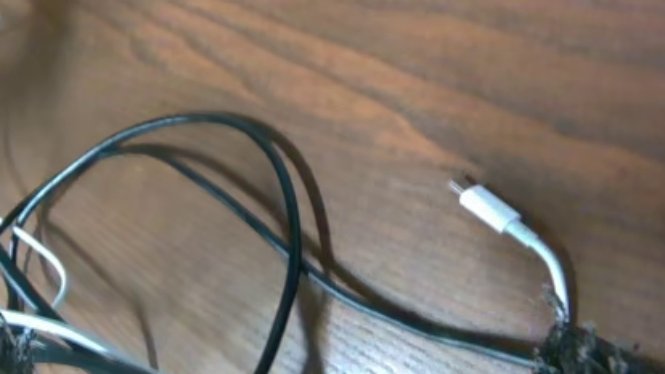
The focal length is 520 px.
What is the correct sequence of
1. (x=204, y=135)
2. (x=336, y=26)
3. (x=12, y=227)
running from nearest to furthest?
(x=336, y=26) → (x=204, y=135) → (x=12, y=227)

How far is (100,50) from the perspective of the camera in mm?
296

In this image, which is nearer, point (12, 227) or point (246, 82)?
point (246, 82)

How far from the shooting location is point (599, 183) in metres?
0.165

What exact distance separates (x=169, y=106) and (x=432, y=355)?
171 millimetres

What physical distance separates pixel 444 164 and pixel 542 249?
0.042 metres

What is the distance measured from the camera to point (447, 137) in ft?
0.619

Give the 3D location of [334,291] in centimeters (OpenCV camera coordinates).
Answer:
(0.0, 3.8, 19.4)

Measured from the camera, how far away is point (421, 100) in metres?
0.196

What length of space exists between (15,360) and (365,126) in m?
0.148

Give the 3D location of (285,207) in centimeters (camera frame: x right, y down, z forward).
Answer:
(-2.0, 0.9, 21.4)

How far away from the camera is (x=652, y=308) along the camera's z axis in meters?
0.153

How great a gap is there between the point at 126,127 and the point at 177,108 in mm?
38

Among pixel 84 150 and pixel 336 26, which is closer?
pixel 336 26

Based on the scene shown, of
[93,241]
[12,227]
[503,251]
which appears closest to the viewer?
[503,251]

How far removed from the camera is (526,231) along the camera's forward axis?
168 mm

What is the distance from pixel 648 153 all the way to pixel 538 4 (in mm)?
60

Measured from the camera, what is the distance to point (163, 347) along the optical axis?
22.8 centimetres

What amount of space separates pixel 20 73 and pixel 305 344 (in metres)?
0.283

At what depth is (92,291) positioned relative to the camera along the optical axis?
257mm

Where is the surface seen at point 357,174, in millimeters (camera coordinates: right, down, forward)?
(9, -5, 202)

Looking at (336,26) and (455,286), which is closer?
(455,286)

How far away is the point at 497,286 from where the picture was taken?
0.172 metres
